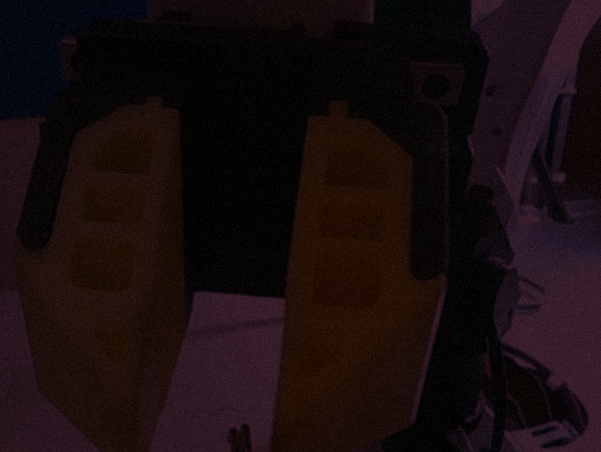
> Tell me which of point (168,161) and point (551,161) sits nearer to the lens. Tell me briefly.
Point (168,161), by the look of it.
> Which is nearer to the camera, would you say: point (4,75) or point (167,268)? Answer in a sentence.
Pretty sure it's point (167,268).
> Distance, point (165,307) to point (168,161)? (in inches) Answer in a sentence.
It's about 1.0 inches.
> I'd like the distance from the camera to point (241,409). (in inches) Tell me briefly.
Looks like 18.4 inches.
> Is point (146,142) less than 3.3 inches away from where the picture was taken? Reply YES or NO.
NO
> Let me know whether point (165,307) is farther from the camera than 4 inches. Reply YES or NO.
YES
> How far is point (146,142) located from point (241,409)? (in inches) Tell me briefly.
roughly 14.1 inches
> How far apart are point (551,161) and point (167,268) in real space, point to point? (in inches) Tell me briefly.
27.0 inches
